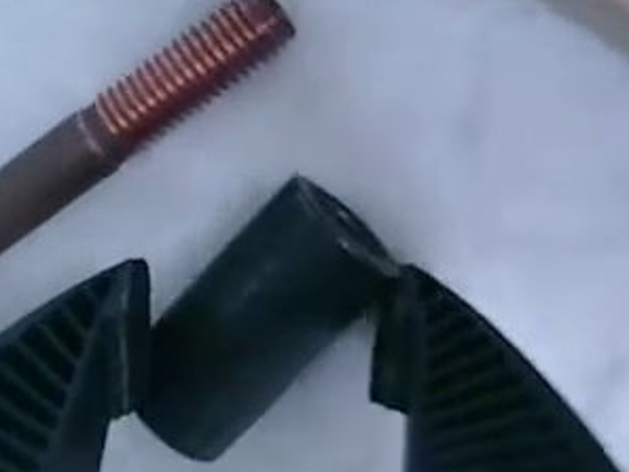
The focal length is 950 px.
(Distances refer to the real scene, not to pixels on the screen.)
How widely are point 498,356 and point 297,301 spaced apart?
27 millimetres

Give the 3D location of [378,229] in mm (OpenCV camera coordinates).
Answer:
(9, -1, 134)

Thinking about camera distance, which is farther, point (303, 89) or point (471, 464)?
point (303, 89)

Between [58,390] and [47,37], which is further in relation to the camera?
[47,37]

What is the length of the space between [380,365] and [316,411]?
0.020 meters

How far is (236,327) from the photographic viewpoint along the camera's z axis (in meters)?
0.127

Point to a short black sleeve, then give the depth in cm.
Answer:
[253, 327], 12.7 cm

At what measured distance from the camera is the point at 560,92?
130 mm

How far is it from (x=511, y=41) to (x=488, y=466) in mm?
59

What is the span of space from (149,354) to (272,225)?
0.024 meters

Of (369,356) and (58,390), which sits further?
(369,356)

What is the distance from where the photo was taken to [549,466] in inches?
3.83

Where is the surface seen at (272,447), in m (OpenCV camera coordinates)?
(-0.006, 0.030, 0.138)

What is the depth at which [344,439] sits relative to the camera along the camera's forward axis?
136 mm

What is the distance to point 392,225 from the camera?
13.3 centimetres

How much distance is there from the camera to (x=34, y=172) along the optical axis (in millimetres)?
134

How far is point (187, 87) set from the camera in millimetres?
130

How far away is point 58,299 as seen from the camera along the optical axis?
0.116 m
